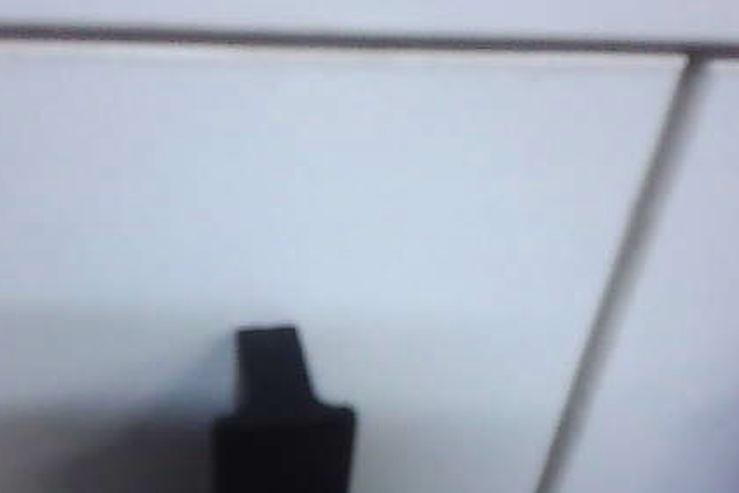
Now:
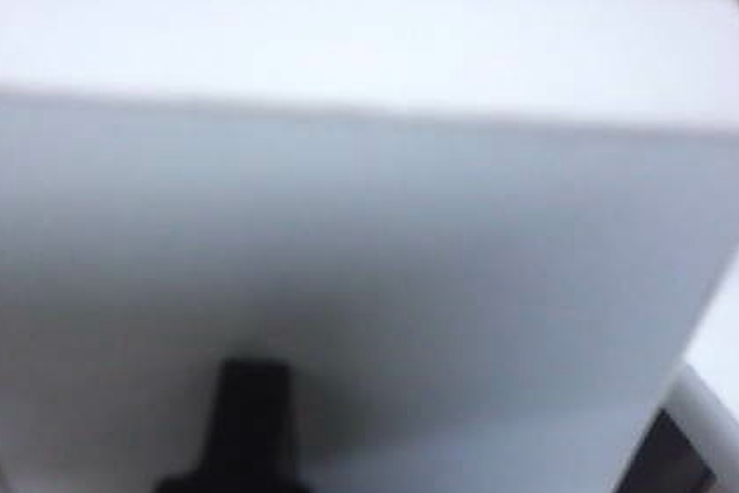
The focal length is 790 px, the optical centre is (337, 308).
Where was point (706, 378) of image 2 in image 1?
out of view
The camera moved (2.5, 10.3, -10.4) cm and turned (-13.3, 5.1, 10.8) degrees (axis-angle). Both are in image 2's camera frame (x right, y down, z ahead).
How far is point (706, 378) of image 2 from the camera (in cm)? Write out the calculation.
In image 1: out of view, so can't triangulate
Estimated depth: about 17.4 cm
